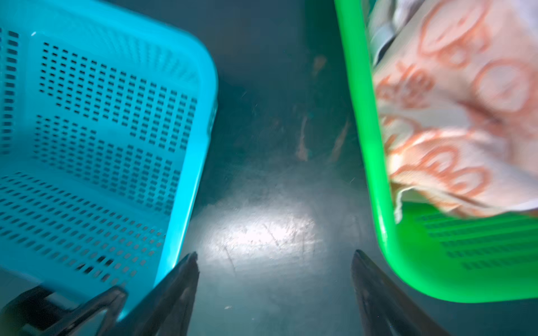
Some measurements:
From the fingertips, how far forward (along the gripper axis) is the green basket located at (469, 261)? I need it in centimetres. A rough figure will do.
~5 cm

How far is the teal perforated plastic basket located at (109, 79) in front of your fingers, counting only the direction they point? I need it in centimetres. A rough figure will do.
~20 cm

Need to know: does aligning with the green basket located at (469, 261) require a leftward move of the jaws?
No

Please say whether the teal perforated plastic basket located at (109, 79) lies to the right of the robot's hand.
No

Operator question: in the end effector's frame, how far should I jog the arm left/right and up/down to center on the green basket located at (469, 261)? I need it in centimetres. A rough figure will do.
Right: 19 cm, down: 7 cm

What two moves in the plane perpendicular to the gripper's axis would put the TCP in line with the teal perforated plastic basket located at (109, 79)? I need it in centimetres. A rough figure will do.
Left: 21 cm, up: 6 cm

